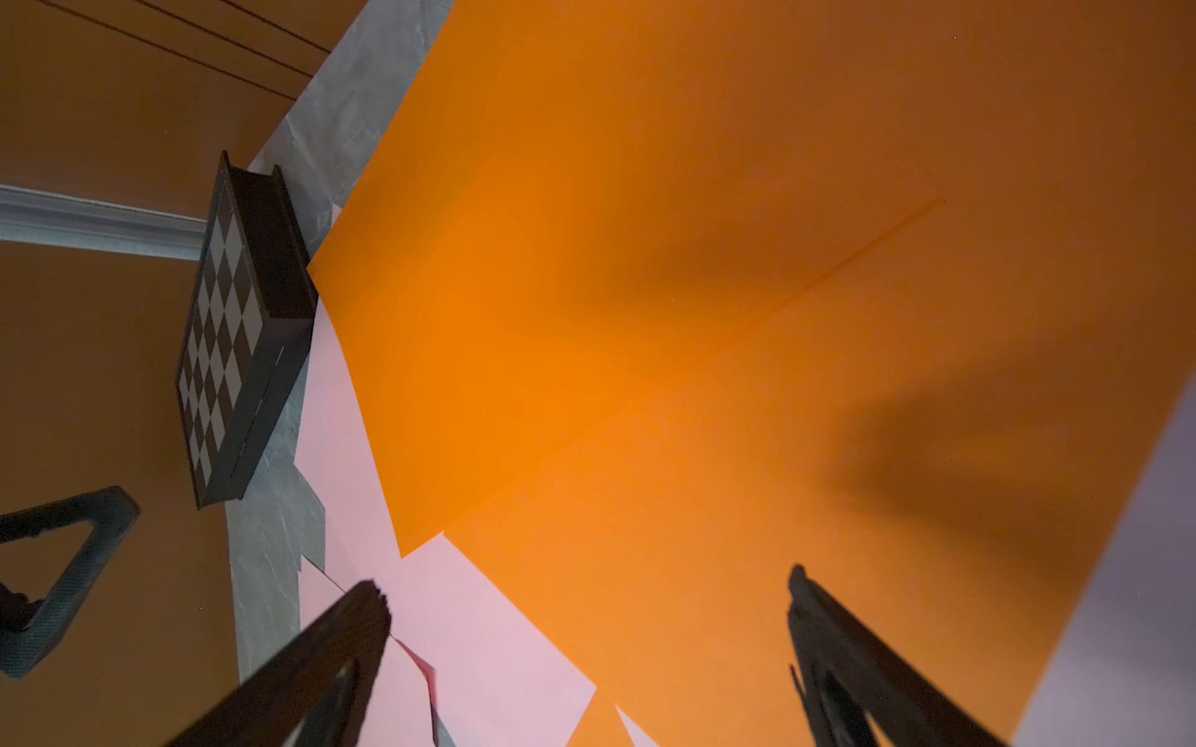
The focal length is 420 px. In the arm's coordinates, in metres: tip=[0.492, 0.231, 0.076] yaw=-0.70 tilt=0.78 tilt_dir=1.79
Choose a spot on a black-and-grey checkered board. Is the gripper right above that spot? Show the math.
Black-and-grey checkered board: at (226, 312)
Spot straight below the gripper: (701, 520)
Gap right in the image ≈ -0.404 m
Gap up in the image ≈ 0.084 m
Image right, in the arm's axes = (cos(yaw), sin(yaw)) = (cos(-0.70), sin(-0.70)) = (0.765, -0.644)
Image up, in the arm's axes = (-sin(yaw), cos(yaw)) = (0.644, 0.765)
Move = gap right × image right + gap up × image up = -0.404 × (0.765, -0.644) + 0.084 × (0.644, 0.765) = (-0.255, 0.324) m
Goal = tip + move = (0.492, 0.231) + (-0.255, 0.324) = (0.237, 0.555) m
Distance to move = √((-0.255)² + 0.324²) = 0.412 m
Lined up (within 0.02 m)? 0.412 ≥ 0.02, so no
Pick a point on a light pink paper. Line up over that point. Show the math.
Light pink paper: at (396, 724)
Spot straight below the gripper: (701, 520)
Gap right in the image ≈ -0.207 m
Gap up in the image ≈ -0.176 m
Image right, in the arm's axes = (cos(yaw), sin(yaw)) = (cos(-0.70), sin(-0.70)) = (0.765, -0.644)
Image up, in the arm's axes = (-sin(yaw), cos(yaw)) = (0.644, 0.765)
Move = gap right × image right + gap up × image up = -0.207 × (0.765, -0.644) + (-0.176) × (0.644, 0.765) = (-0.272, -0.001) m
Goal = tip + move = (0.492, 0.231) + (-0.272, -0.001) = (0.220, 0.230) m
Distance to move = √((-0.272)² + (-0.001)²) = 0.272 m
Lined up already (within 0.02 m)? 0.272 ≥ 0.02, so no
